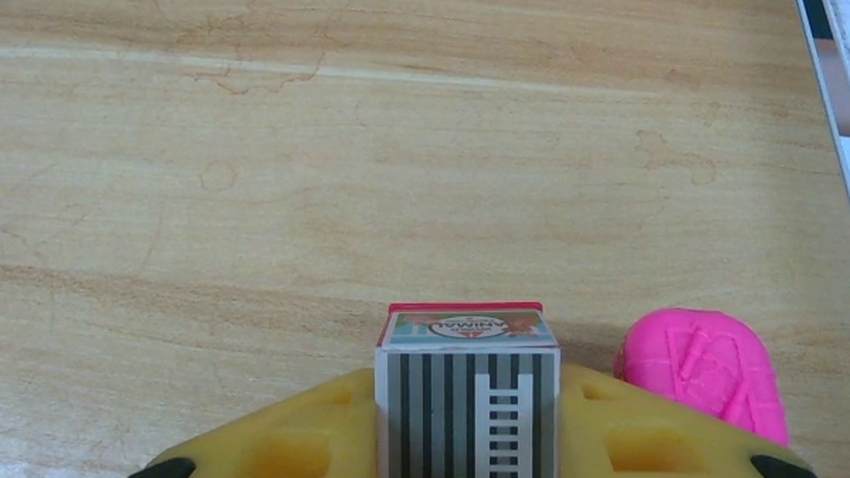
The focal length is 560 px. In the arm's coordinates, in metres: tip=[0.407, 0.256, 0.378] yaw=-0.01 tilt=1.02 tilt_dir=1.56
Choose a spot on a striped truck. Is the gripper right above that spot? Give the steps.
Striped truck: at (466, 402)
Going straight down, the gripper lands at: (466, 398)
Offset right in the image ~ 0.000 m
Offset up in the image ~ -0.003 m
Image right, in the arm's axes = (cos(yaw), sin(yaw)) = (cos(-0.01), sin(-0.01)) = (1.000, -0.010)
Image up, in the arm's axes = (-sin(yaw), cos(yaw)) = (0.010, 1.000)
Move = offset right * image right + offset up * image up = 0.000 * (1.000, -0.010) + (-0.003) * (0.010, 1.000) = (0.000, -0.003) m
New position = tip + move = (0.407, 0.256) + (0.000, -0.003) = (0.407, 0.253) m
Distance to move = sqrt(0.000**2 + (-0.003)**2) = 0.003 m
Lined up (within 0.02 m)? 0.003 < 0.02, so yes
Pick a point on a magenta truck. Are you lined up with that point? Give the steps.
Magenta truck: at (703, 373)
Going straight down, the gripper lands at: (466, 398)
Offset right in the image ~ 0.040 m
Offset up in the image ~ 0.003 m
Image right, in the arm's axes = (cos(yaw), sin(yaw)) = (cos(-0.01), sin(-0.01)) = (1.000, -0.010)
Image up, in the arm's axes = (-sin(yaw), cos(yaw)) = (0.010, 1.000)
Move = offset right * image right + offset up * image up = 0.040 * (1.000, -0.010) + 0.003 * (0.010, 1.000) = (0.040, 0.003) m
New position = tip + move = (0.407, 0.256) + (0.040, 0.003) = (0.447, 0.259) m
Distance to move = sqrt(0.040**2 + 0.003**2) = 0.040 m
Lined up (within 0.02 m)? 0.040 >= 0.02, so no
